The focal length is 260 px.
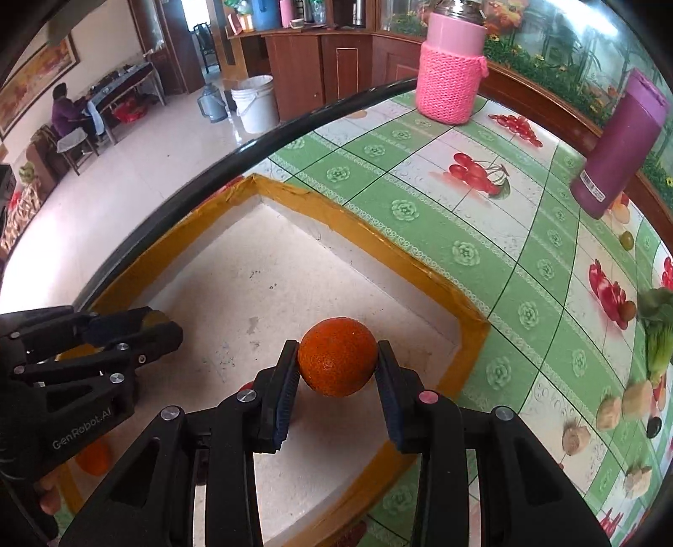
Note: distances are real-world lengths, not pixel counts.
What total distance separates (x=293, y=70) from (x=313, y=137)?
4.144ft

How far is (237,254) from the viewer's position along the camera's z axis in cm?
17.5

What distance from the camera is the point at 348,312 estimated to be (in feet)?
0.505

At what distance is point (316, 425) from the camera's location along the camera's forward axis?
125 mm

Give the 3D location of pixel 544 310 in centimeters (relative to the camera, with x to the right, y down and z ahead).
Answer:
(16.0, 2.2, 14.8)

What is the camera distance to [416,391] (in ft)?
0.260

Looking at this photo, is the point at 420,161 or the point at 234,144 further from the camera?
the point at 234,144

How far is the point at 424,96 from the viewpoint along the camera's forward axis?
0.243 m

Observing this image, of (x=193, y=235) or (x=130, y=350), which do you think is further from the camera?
(x=193, y=235)

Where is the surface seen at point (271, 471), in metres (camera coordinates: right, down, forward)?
(-0.035, 0.106, 0.112)

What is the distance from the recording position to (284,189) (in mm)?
158

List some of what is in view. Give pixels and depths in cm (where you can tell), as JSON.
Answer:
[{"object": "small green fruit", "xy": [626, 240]}, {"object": "pink knitted jar", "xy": [450, 84], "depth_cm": 20.8}, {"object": "purple flask", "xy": [618, 147]}, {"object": "orange", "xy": [337, 362], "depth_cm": 9.8}]

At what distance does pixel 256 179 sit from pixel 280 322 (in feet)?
0.338

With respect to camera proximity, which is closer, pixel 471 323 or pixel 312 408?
pixel 471 323

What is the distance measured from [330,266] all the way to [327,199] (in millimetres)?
47

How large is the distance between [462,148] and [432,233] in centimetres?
14.2

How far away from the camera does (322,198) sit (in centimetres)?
13.9

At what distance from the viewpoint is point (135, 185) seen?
1.436 m
